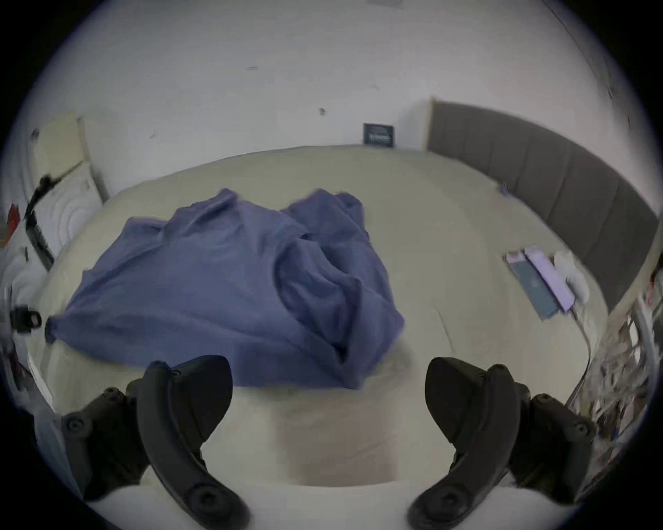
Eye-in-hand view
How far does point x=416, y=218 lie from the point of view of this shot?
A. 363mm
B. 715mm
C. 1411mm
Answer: A.
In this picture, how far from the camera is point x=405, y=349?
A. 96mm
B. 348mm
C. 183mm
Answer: C.
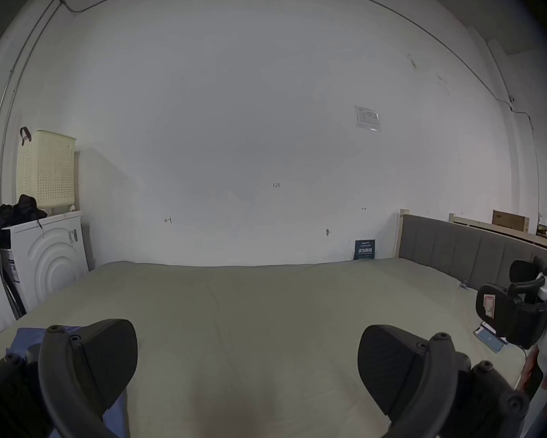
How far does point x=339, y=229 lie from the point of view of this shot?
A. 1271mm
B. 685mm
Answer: A.
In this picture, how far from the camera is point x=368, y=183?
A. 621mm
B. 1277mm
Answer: B.
